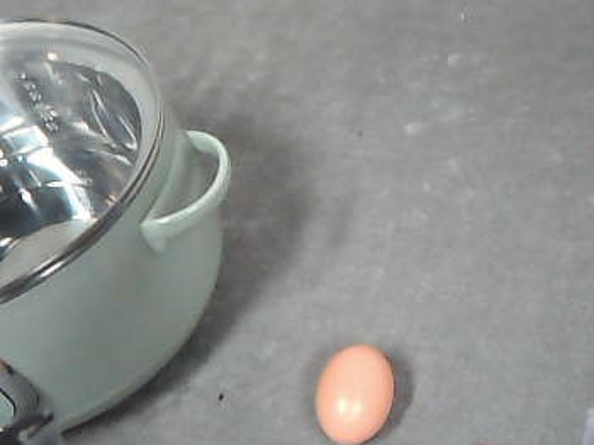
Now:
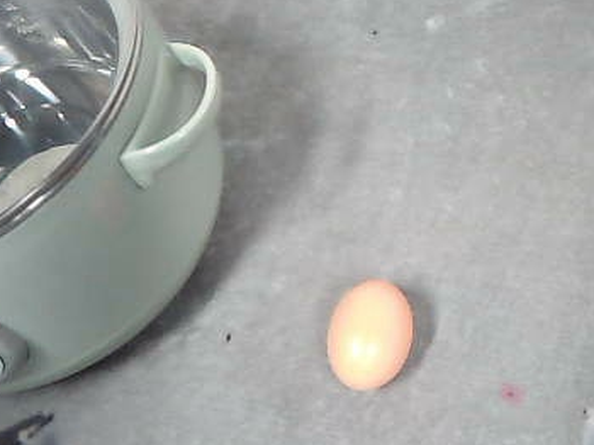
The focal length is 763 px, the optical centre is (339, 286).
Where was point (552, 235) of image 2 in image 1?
[518, 311]
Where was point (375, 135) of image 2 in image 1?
[360, 220]
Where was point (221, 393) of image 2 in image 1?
out of view
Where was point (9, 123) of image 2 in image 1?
[25, 197]
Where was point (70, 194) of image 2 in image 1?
[95, 253]
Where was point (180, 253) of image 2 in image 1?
[182, 317]
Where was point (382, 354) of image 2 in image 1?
[366, 411]
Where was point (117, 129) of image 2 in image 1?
[139, 201]
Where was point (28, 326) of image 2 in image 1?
[40, 375]
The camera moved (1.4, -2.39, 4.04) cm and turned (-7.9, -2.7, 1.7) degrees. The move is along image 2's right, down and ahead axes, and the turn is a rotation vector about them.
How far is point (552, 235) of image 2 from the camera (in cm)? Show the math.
Match in image 1: (518, 311)
Lens distortion: small
Corrected for the turn = (518, 311) rotated by (7.9, 2.7, -1.7) degrees = (557, 199)
Disparity in y = 199 − 235 = -36 px
Pixels from centre = 199 − 286 = -87 px
Depth = (focal length × move down − pixels from centre × move ahead) ÷ disparity = (763 × (-2.39) − (-87) × 4.04) ÷ (-36) = (-1823.57 − (-351.48)) ÷ (-36) = -1472.09 ÷ (-36) = 40.9 cm
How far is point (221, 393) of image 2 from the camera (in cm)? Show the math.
Match in image 1: out of view, so can't triangulate
Estimated depth ≈ 41.3 cm
